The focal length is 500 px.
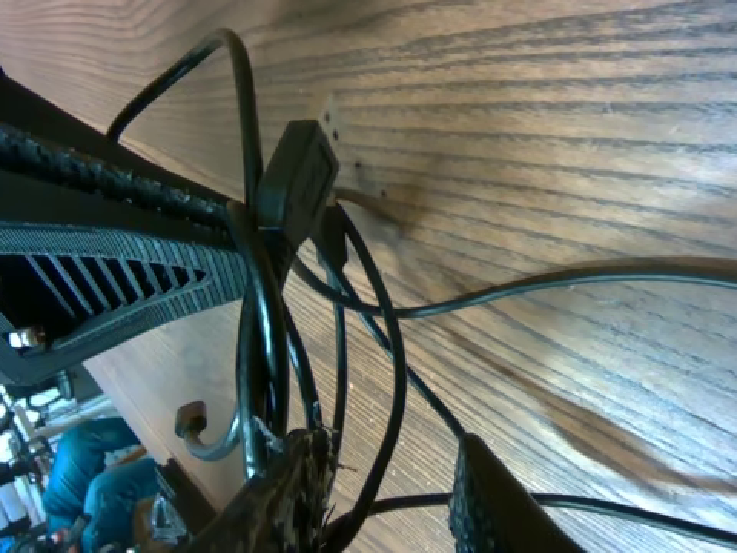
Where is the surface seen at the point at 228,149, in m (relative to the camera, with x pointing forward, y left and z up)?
(0.278, 0.077, 0.070)

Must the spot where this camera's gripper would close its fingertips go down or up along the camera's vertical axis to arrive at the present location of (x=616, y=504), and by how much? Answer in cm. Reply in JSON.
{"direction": "down", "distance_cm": 4.1}

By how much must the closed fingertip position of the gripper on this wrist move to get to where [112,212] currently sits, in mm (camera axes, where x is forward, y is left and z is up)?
(18, 61, 48)

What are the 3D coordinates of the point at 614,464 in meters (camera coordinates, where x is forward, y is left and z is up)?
(0.155, -0.079, -0.060)

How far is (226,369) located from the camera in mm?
373

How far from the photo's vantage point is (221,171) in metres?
0.29

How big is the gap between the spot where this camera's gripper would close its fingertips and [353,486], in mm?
207

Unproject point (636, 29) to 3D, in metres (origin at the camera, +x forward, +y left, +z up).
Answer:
(0.117, -0.065, 0.060)

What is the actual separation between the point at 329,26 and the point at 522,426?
0.553ft

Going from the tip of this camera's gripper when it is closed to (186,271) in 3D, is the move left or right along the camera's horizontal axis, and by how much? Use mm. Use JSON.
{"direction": "left", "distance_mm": 51}

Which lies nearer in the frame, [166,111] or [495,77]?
[495,77]

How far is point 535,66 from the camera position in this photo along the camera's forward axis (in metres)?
0.14

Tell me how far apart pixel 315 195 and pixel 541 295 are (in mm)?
83

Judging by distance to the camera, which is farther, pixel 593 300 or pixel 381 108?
pixel 381 108

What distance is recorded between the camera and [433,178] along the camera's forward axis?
0.18 meters

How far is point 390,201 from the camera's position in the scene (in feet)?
0.64

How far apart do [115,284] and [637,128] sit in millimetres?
137

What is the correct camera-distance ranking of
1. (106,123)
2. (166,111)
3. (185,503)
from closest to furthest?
(166,111) → (106,123) → (185,503)

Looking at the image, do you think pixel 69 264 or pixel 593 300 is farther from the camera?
pixel 593 300

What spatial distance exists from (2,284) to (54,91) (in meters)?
0.48

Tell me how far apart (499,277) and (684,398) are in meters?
0.07

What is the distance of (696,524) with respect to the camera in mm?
141

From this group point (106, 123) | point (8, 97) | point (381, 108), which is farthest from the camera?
point (106, 123)

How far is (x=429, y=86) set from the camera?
0.546ft

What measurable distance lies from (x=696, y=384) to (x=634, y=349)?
1.8 cm

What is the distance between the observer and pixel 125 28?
33.2cm

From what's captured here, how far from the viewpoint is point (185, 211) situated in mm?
123
